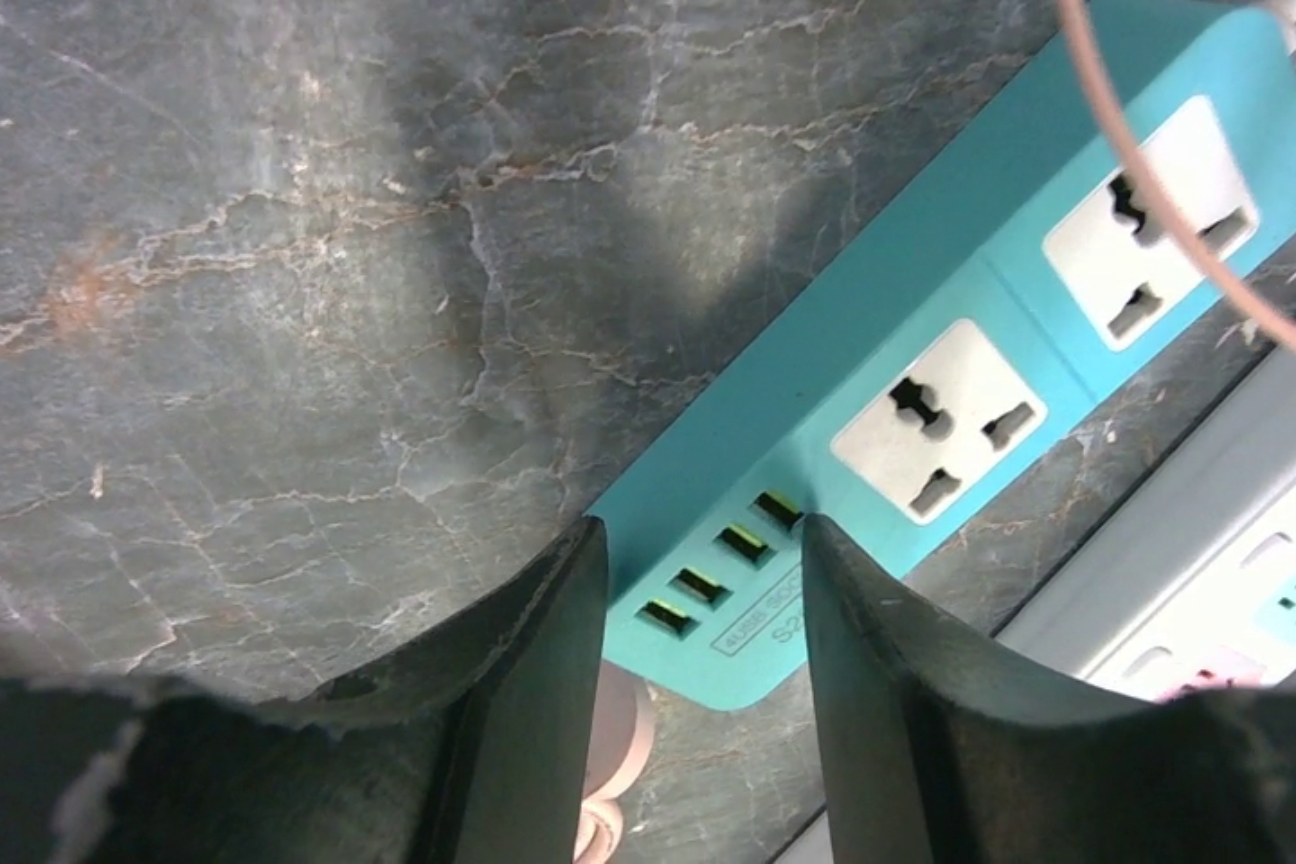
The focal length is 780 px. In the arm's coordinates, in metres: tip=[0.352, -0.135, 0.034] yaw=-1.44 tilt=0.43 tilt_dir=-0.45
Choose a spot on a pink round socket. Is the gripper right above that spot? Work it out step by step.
Pink round socket: at (621, 710)
Where the gripper would land: (700, 531)
Error right in the picture ≈ -0.017 m
Error up in the picture ≈ -0.046 m
Picture right, in the arm's axes = (cos(yaw), sin(yaw)) = (cos(-1.44), sin(-1.44)) = (0.130, -0.991)
Picture up, in the arm's axes = (-sin(yaw), cos(yaw)) = (0.991, 0.130)
Move = error right × picture right + error up × picture up = -0.017 × (0.130, -0.991) + (-0.046) × (0.991, 0.130) = (-0.048, 0.011) m
Target = tip + move = (0.352, -0.135) + (-0.048, 0.011) = (0.304, -0.124) m
Length of the move = √((-0.048)² + 0.011²) = 0.049 m
Lined up (within 0.02 m)? 0.049 ≥ 0.02, so no
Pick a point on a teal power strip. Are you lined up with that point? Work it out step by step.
Teal power strip: at (944, 261)
Where the gripper would land: (700, 531)
Error right in the picture ≈ 0.043 m
Error up in the picture ≈ 0.050 m
Picture right, in the arm's axes = (cos(yaw), sin(yaw)) = (cos(-1.44), sin(-1.44)) = (0.130, -0.991)
Picture up, in the arm's axes = (-sin(yaw), cos(yaw)) = (0.991, 0.130)
Move = error right × picture right + error up × picture up = 0.043 × (0.130, -0.991) + 0.050 × (0.991, 0.130) = (0.055, -0.036) m
Target = tip + move = (0.352, -0.135) + (0.055, -0.036) = (0.407, -0.171) m
Length of the move = √(0.055² + (-0.036)²) = 0.066 m
Lined up (within 0.02 m)? 0.066 ≥ 0.02, so no
